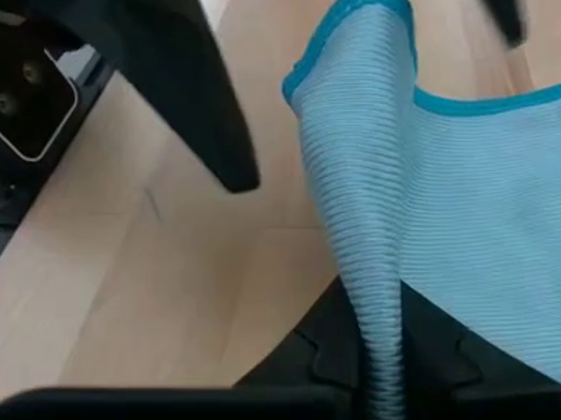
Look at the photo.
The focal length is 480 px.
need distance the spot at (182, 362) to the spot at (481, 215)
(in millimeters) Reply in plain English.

Measured point to point, the spot at (182, 362) and the spot at (481, 215) are 96 mm apart.

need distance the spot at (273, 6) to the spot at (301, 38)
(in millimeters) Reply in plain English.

Measured point to point, the spot at (273, 6) and the spot at (301, 38) are 37 mm apart.

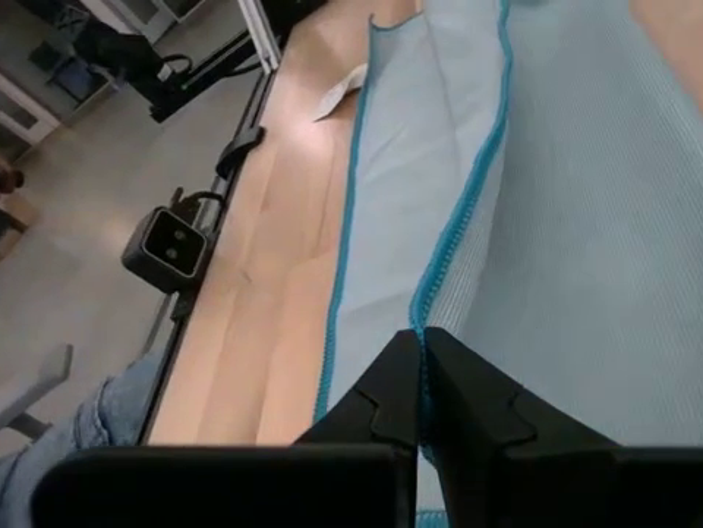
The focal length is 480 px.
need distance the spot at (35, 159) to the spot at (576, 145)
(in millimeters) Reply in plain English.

Measured point to point, the spot at (35, 159) and the spot at (576, 145) are 5716 mm apart.

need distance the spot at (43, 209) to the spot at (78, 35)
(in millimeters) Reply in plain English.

Measured point to point, the spot at (43, 209) and the spot at (78, 35) are 4377 mm apart.

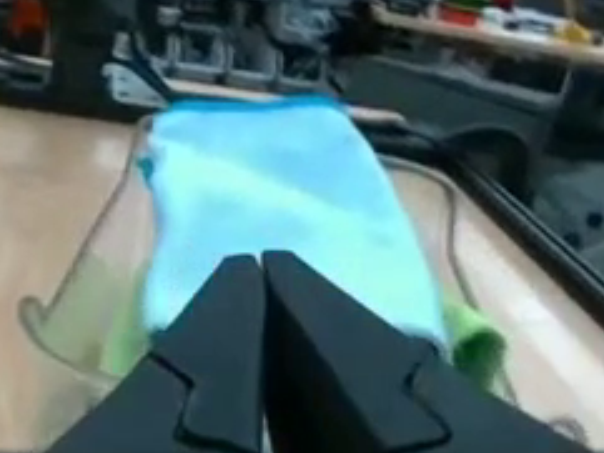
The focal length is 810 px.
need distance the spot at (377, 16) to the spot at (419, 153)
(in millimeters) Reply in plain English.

Measured point to point, the spot at (377, 16) and the spot at (419, 153) are 1684 mm apart.

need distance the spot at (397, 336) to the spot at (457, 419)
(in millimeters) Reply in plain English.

Measured point to point, the spot at (397, 336) and the spot at (457, 419) are 17 mm apart.

